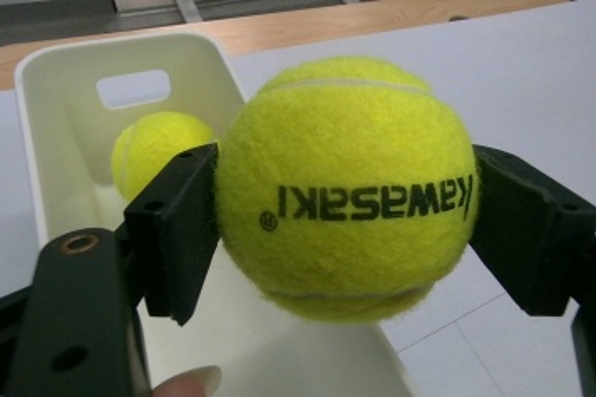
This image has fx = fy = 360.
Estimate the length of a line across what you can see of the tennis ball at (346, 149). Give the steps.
Physical span ~ 5.5 cm
Opposite edges: (346, 57), (346, 320)
Apparent span = 320 - 57 = 263 px
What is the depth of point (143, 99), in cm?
29.9
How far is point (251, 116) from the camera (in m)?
0.07
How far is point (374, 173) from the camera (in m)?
0.06
